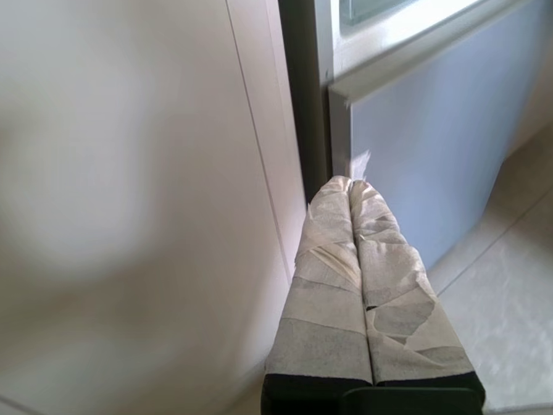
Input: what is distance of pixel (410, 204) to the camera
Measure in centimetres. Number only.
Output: 81.5
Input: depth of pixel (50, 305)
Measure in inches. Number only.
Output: 20.6
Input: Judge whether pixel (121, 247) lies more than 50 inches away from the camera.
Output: No
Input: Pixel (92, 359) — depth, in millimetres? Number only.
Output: 623
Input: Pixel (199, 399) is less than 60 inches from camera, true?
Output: Yes
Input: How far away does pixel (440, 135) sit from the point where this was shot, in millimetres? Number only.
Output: 731
